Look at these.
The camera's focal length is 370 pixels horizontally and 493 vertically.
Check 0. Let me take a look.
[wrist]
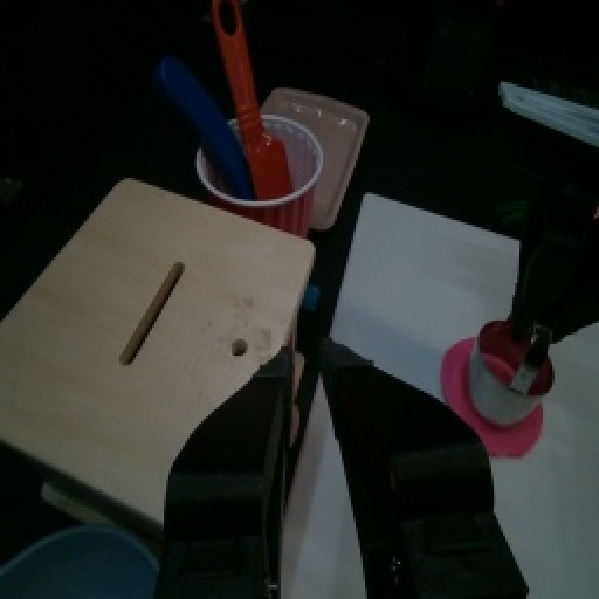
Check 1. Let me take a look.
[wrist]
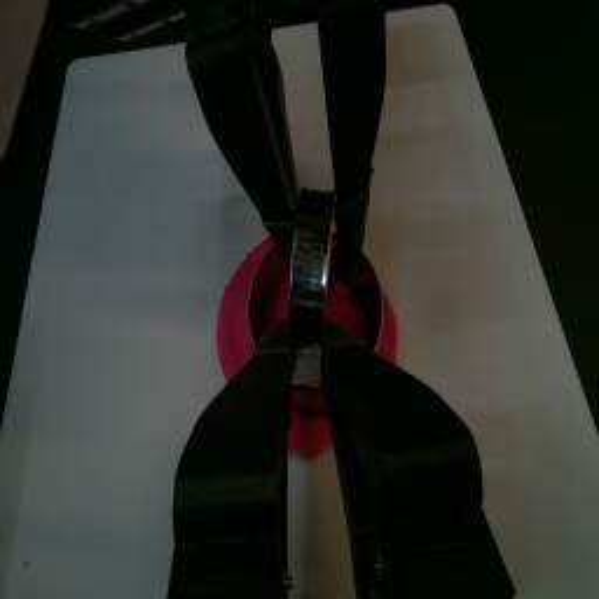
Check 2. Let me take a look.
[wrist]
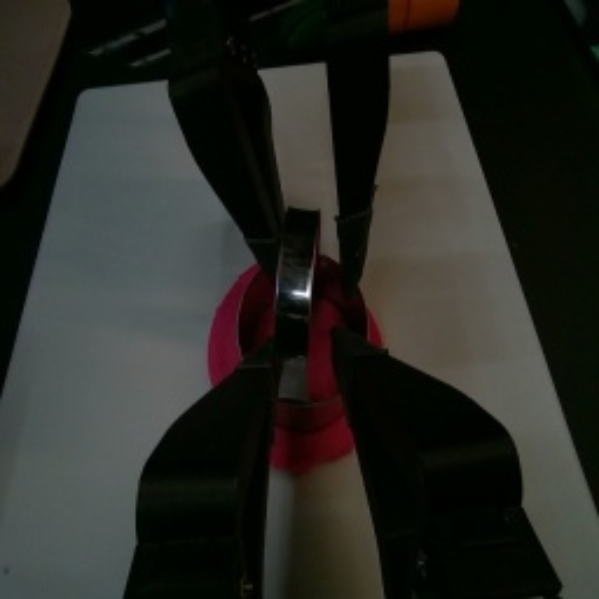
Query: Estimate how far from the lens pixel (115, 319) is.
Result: 7.2 inches.
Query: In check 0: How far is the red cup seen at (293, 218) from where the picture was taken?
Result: 10.4 inches.
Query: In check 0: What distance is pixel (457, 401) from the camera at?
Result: 11.4 inches.
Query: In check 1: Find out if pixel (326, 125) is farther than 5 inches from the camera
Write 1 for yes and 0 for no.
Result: 1
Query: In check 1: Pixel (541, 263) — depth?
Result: 6.5 inches.
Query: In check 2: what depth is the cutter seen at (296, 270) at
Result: 4.8 inches.
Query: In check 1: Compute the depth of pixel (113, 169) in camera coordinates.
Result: 7.1 inches.
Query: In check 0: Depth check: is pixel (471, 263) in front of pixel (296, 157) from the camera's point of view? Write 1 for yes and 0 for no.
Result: 0
